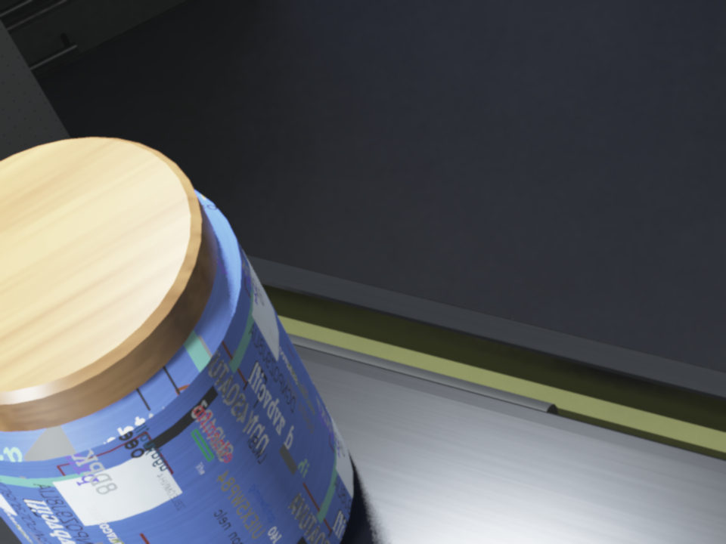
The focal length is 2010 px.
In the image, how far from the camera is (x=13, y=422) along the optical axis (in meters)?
0.457

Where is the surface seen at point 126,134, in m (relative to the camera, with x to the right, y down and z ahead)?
(-0.286, -0.166, 2.431)

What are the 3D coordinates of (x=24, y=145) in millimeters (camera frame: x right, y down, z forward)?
(-221, -83, 1312)

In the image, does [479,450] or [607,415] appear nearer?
[479,450]

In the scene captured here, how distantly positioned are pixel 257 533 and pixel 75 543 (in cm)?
4.6

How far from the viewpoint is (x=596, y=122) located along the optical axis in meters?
2.220

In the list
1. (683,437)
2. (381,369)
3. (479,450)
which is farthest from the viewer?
(683,437)

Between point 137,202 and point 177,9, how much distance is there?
210.7cm

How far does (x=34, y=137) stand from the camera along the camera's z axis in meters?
1.314

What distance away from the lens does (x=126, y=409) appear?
45.9cm

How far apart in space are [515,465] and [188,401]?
0.115 metres

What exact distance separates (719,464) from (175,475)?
0.155 metres

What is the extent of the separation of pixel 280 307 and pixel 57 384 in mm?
380

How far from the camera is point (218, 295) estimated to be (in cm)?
47.3

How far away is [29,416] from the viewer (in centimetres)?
45.4

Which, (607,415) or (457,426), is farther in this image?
(607,415)

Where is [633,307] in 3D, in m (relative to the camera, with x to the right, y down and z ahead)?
(0.275, 0.036, 2.045)

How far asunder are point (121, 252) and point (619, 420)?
32.8cm

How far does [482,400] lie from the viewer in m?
0.577

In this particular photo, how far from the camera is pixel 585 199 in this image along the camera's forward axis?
2153 millimetres

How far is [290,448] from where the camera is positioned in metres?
0.505

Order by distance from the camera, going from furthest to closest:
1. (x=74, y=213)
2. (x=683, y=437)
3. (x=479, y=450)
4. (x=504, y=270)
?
(x=504, y=270), (x=683, y=437), (x=479, y=450), (x=74, y=213)

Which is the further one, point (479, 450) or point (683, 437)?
point (683, 437)
